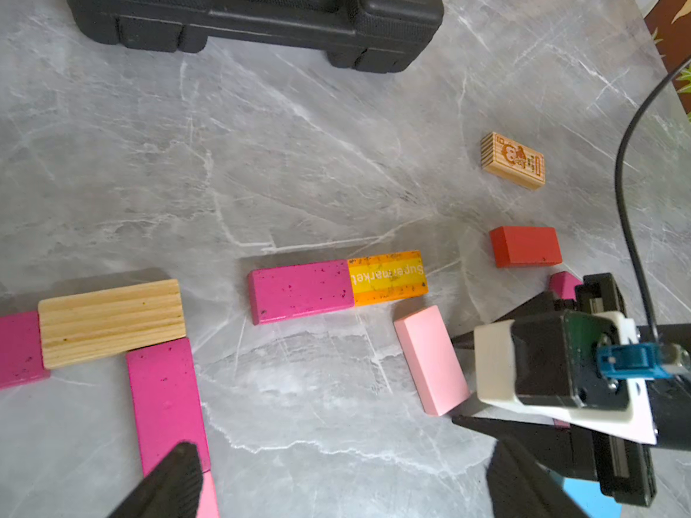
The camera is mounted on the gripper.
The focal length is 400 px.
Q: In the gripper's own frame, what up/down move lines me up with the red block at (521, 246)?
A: 5.9 centimeters down.
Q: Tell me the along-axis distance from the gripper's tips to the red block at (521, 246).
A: 21.9 centimeters.
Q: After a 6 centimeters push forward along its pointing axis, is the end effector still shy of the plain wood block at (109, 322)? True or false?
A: True.
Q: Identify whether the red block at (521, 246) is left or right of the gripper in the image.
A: Right.
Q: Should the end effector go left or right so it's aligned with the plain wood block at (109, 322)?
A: Left.
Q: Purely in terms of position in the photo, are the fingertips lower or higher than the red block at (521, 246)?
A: Lower.
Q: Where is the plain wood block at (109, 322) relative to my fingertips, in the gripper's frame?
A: 11.2 centimeters left; 2.9 centimeters down; 8.9 centimeters forward.
